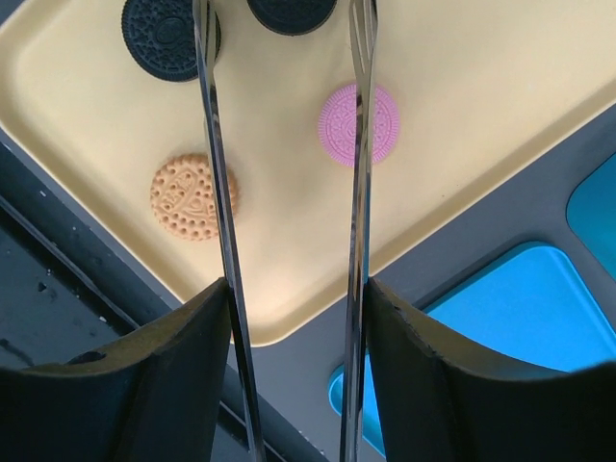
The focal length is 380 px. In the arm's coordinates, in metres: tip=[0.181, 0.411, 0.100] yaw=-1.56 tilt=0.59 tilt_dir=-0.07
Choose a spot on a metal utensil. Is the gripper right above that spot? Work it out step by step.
Metal utensil: at (204, 21)
Where the gripper would land: (293, 229)
Error right in the picture ~ -0.044 m
Error up in the picture ~ 0.109 m
Picture right, in the arm's axes = (cos(yaw), sin(yaw)) = (cos(-1.56), sin(-1.56)) = (0.011, -1.000)
Picture up, in the arm's axes = (-sin(yaw), cos(yaw)) = (1.000, 0.011)
Move = error right * picture right + error up * picture up = -0.044 * (0.011, -1.000) + 0.109 * (1.000, 0.011) = (0.109, 0.045) m
Target = tip + move = (0.181, 0.411) + (0.109, 0.045) = (0.290, 0.456) m
Distance to move = sqrt(0.109**2 + 0.045**2) = 0.118 m
Lined up (within 0.02 m)? 0.118 >= 0.02, so no
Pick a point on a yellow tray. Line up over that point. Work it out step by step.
Yellow tray: at (491, 79)
Where the gripper would land: (293, 229)
Error right in the picture ~ 0.109 m
Error up in the picture ~ 0.087 m
Picture right, in the arm's axes = (cos(yaw), sin(yaw)) = (cos(-1.56), sin(-1.56)) = (0.011, -1.000)
Picture up, in the arm's axes = (-sin(yaw), cos(yaw)) = (1.000, 0.011)
Move = error right * picture right + error up * picture up = 0.109 * (0.011, -1.000) + 0.087 * (1.000, 0.011) = (0.088, -0.108) m
Target = tip + move = (0.181, 0.411) + (0.088, -0.108) = (0.269, 0.303) m
Distance to move = sqrt(0.088**2 + (-0.108)**2) = 0.139 m
Lined up before moving (within 0.02 m)? 0.139 >= 0.02, so no
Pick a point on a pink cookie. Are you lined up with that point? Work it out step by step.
Pink cookie: at (337, 120)
Where the gripper would land: (293, 229)
Error right in the picture ~ 0.024 m
Error up in the picture ~ 0.063 m
Picture right, in the arm's axes = (cos(yaw), sin(yaw)) = (cos(-1.56), sin(-1.56)) = (0.011, -1.000)
Picture up, in the arm's axes = (-sin(yaw), cos(yaw)) = (1.000, 0.011)
Move = error right * picture right + error up * picture up = 0.024 * (0.011, -1.000) + 0.063 * (1.000, 0.011) = (0.063, -0.023) m
Target = tip + move = (0.181, 0.411) + (0.063, -0.023) = (0.244, 0.388) m
Distance to move = sqrt(0.063**2 + (-0.023)**2) = 0.067 m
Lined up (within 0.02 m)? 0.067 >= 0.02, so no
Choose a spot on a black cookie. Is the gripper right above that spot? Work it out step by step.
Black cookie: at (157, 26)
Where the gripper would land: (293, 229)
Error right in the picture ~ -0.066 m
Error up in the picture ~ 0.106 m
Picture right, in the arm's axes = (cos(yaw), sin(yaw)) = (cos(-1.56), sin(-1.56)) = (0.011, -1.000)
Picture up, in the arm's axes = (-sin(yaw), cos(yaw)) = (1.000, 0.011)
Move = error right * picture right + error up * picture up = -0.066 * (0.011, -1.000) + 0.106 * (1.000, 0.011) = (0.105, 0.067) m
Target = tip + move = (0.181, 0.411) + (0.105, 0.067) = (0.286, 0.478) m
Distance to move = sqrt(0.105**2 + 0.067**2) = 0.125 m
Lined up (within 0.02 m)? 0.125 >= 0.02, so no
